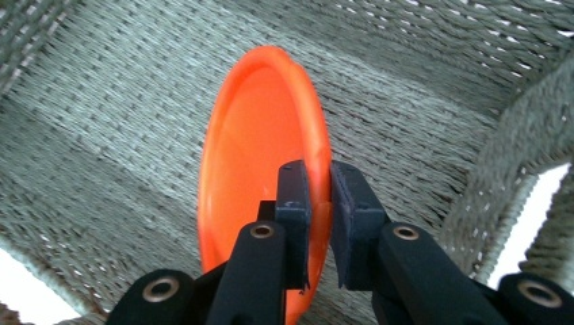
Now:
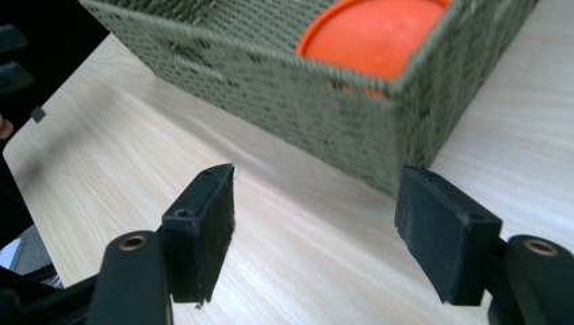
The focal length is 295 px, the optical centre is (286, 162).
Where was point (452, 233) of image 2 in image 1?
on the gripper
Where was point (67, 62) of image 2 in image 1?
out of view
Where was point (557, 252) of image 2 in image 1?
on the gripper
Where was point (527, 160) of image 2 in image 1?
out of view
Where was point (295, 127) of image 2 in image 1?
out of view
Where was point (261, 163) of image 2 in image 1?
out of view
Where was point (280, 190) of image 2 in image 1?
out of view
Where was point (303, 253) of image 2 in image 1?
out of view
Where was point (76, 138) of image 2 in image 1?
out of view
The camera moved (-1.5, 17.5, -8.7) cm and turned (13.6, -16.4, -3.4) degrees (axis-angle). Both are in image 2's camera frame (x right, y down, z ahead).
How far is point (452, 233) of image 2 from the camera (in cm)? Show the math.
In image 1: it moves with the camera, so can't triangulate
Estimated depth ≈ 7.1 cm
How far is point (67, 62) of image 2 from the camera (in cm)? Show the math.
In image 1: out of view, so can't triangulate
Estimated depth ≈ 60.3 cm
